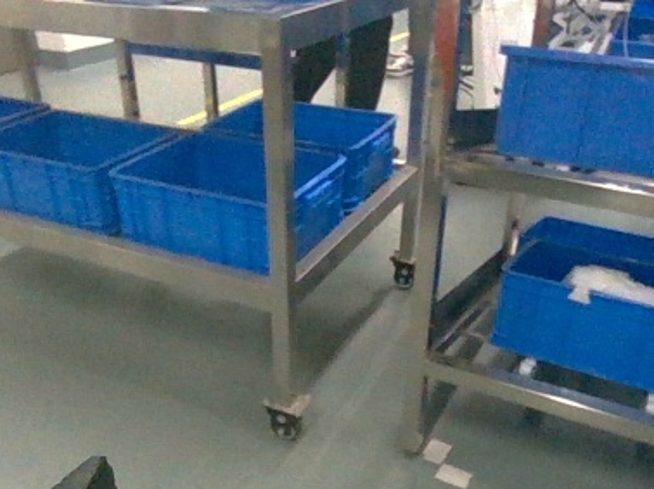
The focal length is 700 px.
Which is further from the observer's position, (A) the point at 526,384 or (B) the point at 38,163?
(B) the point at 38,163

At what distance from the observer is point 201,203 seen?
1461 millimetres

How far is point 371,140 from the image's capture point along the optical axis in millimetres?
1654

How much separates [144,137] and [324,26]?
80.9 centimetres

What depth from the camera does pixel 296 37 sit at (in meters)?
1.177

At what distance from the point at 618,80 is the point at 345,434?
920 mm

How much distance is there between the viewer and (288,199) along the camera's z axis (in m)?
1.282

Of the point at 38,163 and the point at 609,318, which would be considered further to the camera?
the point at 38,163

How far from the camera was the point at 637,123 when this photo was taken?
1.099 metres

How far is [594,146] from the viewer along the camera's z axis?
1.139 metres

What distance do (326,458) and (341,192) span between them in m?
0.586

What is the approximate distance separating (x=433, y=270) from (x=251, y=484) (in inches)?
23.16

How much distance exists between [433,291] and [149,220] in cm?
65.1

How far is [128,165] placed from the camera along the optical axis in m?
1.574

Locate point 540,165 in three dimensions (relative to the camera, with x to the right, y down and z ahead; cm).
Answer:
(36.1, -13.3, 119.1)

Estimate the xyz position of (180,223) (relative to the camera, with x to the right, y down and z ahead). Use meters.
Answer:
(-0.310, -0.041, 1.515)

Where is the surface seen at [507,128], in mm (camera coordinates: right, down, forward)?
(307, -195, 1206)

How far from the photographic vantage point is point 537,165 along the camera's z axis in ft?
3.897

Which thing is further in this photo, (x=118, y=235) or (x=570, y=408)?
(x=118, y=235)

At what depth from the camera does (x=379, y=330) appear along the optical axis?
1.939m

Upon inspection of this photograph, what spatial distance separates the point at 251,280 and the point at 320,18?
20.27 inches
